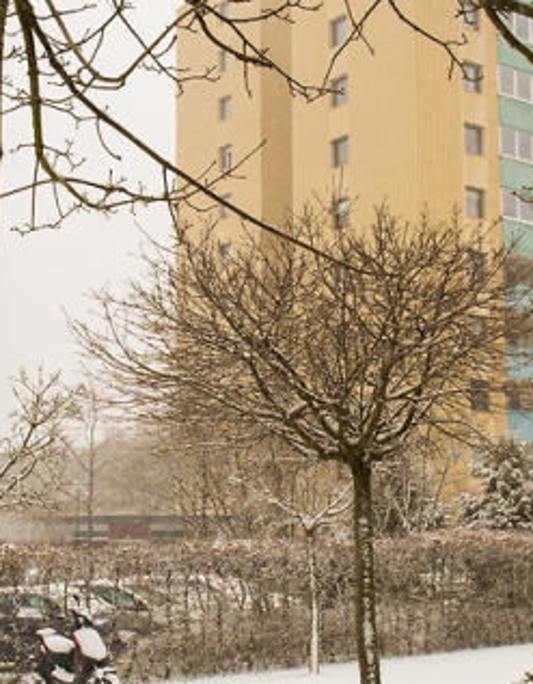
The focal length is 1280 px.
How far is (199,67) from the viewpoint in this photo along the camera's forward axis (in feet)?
145

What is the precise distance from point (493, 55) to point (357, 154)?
5.53 meters

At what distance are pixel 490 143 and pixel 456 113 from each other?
6.13ft

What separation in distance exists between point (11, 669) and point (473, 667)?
6.39 m

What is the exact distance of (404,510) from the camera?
25173 millimetres

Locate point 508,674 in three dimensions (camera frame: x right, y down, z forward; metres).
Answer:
(3.28, 4.49, 17.43)

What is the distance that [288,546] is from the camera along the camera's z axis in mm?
19368

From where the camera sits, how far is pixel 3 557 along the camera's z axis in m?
17.5

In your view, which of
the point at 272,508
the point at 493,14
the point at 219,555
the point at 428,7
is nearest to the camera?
the point at 493,14

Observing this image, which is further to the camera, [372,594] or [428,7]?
[428,7]

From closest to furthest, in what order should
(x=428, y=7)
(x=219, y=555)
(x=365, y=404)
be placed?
(x=365, y=404) < (x=219, y=555) < (x=428, y=7)

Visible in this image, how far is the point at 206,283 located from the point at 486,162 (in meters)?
28.5

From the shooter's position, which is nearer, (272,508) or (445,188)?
(272,508)

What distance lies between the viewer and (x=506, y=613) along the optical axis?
2178 cm

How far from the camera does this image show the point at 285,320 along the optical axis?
12967mm

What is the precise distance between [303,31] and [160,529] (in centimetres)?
2506

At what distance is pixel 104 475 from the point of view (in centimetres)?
5398

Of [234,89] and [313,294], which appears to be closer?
[313,294]

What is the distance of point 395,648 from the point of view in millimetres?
20182

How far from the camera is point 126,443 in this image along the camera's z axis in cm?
4411

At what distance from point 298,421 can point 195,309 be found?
2.04 m

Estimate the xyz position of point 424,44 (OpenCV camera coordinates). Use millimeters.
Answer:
(4651, -8801, 37161)

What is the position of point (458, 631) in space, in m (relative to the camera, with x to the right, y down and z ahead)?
(3.14, 4.71, 20.99)
